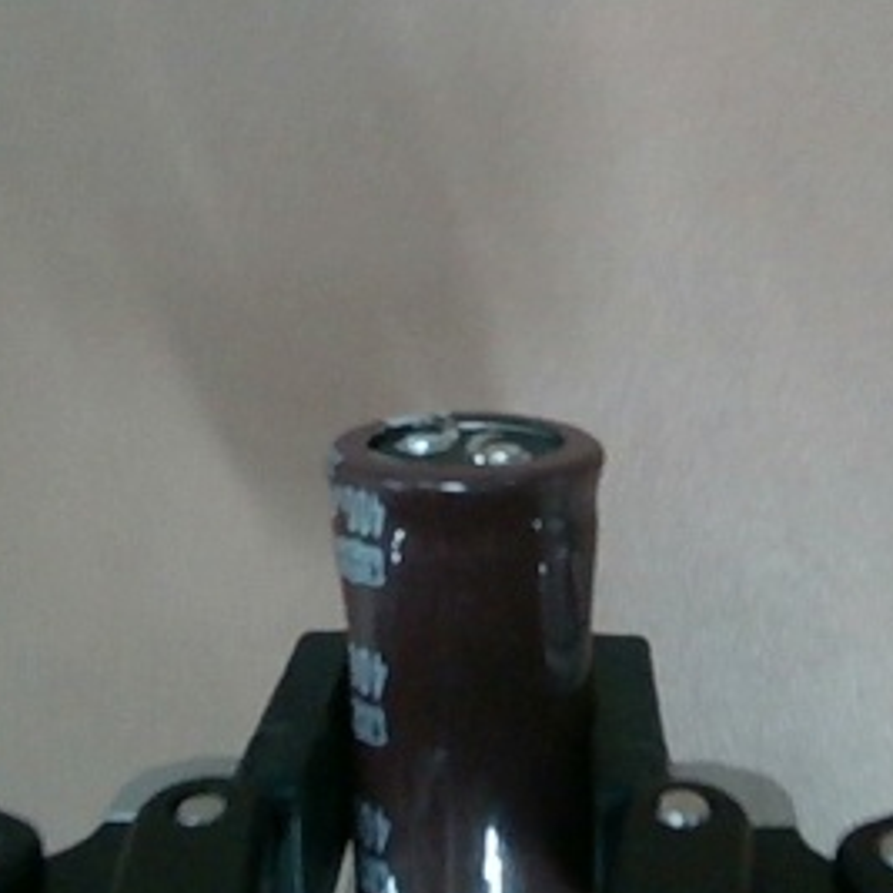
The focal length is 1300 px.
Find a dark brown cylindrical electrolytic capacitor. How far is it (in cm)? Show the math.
Position in the image: (463, 510)
Endpoints: (352, 732), (586, 732)
Apparent span = 586 - 352 = 234 px
Actual span: about 2.4 cm
Depth = focal length * actual span / apparent span = 1300 * 2.4 / 234 = 13.3 cm
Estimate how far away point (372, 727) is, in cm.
13.0
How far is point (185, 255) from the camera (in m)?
0.197
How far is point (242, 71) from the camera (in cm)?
19.3
